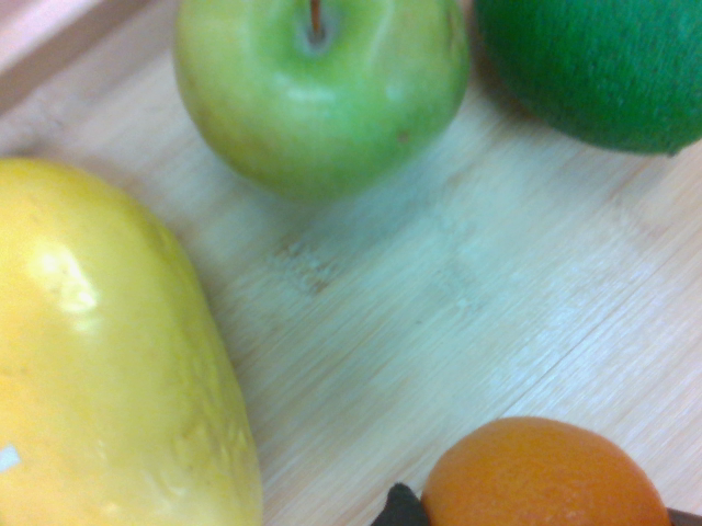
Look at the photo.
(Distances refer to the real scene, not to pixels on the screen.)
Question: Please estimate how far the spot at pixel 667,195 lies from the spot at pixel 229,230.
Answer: 14.3 cm

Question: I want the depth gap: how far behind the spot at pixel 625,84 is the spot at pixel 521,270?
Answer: 5.7 cm

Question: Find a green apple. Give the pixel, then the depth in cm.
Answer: 320,91, 14.1 cm

